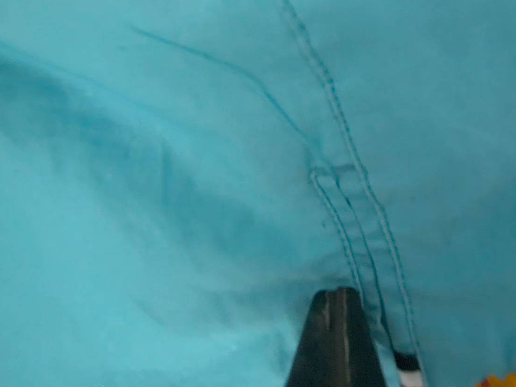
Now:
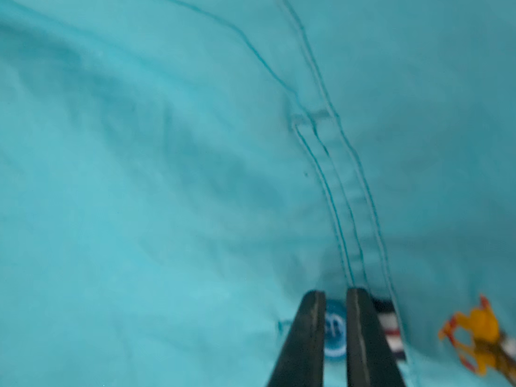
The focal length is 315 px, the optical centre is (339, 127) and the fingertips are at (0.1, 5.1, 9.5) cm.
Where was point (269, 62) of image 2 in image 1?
[289, 113]
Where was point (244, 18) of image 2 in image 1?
[263, 68]
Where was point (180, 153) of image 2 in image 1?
[180, 204]
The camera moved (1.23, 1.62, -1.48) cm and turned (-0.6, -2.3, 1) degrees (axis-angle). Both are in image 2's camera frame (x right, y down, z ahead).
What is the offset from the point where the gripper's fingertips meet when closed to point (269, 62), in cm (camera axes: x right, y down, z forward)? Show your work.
Same point in image 1: (289, 113)
Lens distortion: small
Without the rotation = (289, 113) rotated by (0.6, 2.3, -1) degrees = (302, 111)
Parallax in y = 111 - 62 = 49 px
Pixels from centre = 111 - 127 = -16 px
Depth = (focal length * move down - pixels from centre * move ahead) / parallax = (315 * 1.62 - (-16) * (-1.48)) / 49 = (510.3 - 23.68) / 49 = 486.62 / 49 = 9.9 cm
Right of the camera = (x - centre x) * depth / focal length = (269 - 339) * 9.9 / 315 = -2.2 cm
Down from the camera = (y - centre y) * depth / focal length = (62 - 127) * 9.9 / 315 = -2.0 cm
From the fingertips = (right, down, depth) - fingertips = (-2.2, -2.0, 9.9) - (0.1, 5.1, 9.5) = (-2.3, -7.1, 0.4) cm
Between the fingers? no
